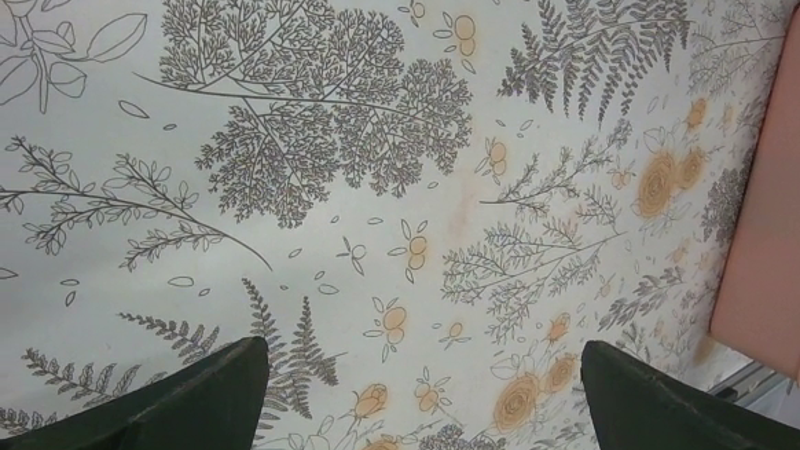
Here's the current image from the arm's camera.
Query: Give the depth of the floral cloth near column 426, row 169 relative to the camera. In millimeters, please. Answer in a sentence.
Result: Relative to the camera, the floral cloth near column 426, row 169 sits at a depth of 241mm.
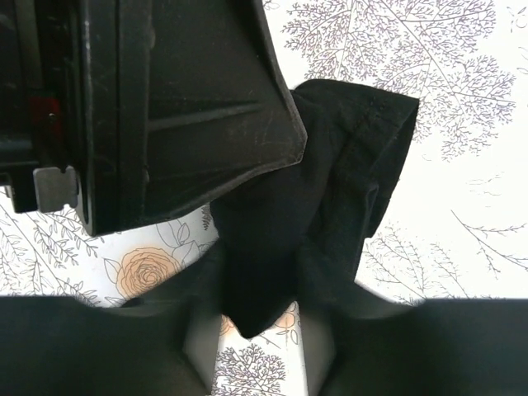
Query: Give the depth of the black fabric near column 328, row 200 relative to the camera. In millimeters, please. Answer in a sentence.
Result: Relative to the camera, the black fabric near column 328, row 200 sits at a depth of 149mm.
